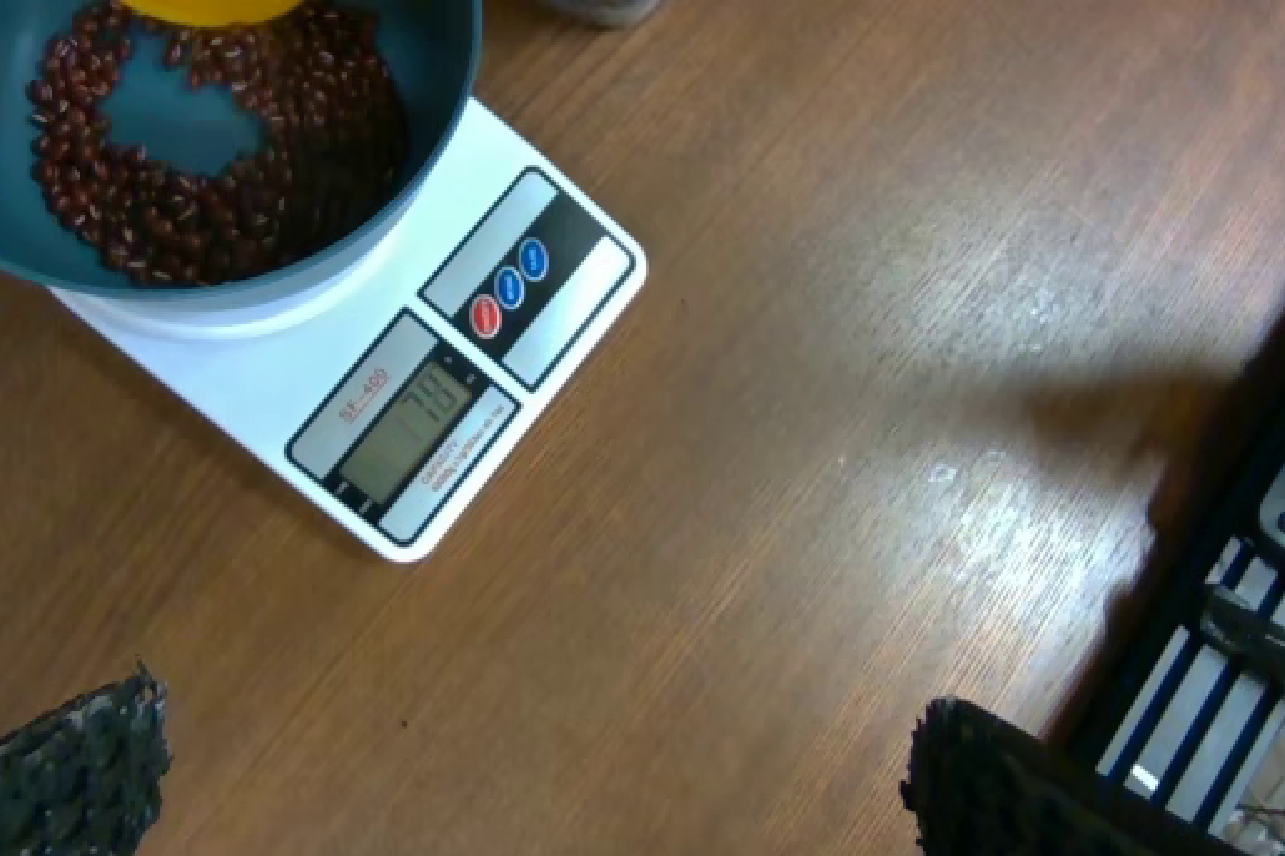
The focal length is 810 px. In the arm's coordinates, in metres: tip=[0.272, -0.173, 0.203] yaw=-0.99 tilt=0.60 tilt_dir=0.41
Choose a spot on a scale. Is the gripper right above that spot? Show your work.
Scale: at (383, 378)
Going straight down, the gripper lands at: (481, 617)
Offset right in the picture ≈ -0.039 m
Offset up in the picture ≈ 0.085 m
Picture right, in the arm's axes = (cos(yaw), sin(yaw)) = (cos(-0.99), sin(-0.99)) = (0.549, -0.836)
Picture up, in the arm's axes = (-sin(yaw), cos(yaw)) = (0.836, 0.549)
Move = offset right · picture right + offset up · picture up = -0.039 · (0.549, -0.836) + 0.085 · (0.836, 0.549) = (0.050, 0.079) m
Goal = tip + move = (0.272, -0.173) + (0.050, 0.079) = (0.322, -0.094) m
Distance to move = √(0.050² + 0.079²) = 0.093 m
Lined up (within 0.02 m)? 0.093 ≥ 0.02, so no
